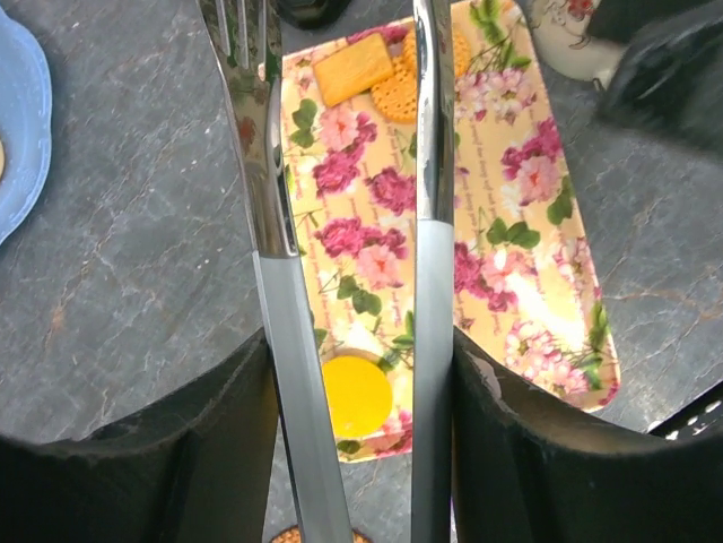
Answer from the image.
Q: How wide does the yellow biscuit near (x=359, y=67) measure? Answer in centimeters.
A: 4
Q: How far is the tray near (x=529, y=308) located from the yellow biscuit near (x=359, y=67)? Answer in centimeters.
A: 21
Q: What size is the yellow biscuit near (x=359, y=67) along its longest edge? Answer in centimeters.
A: 5
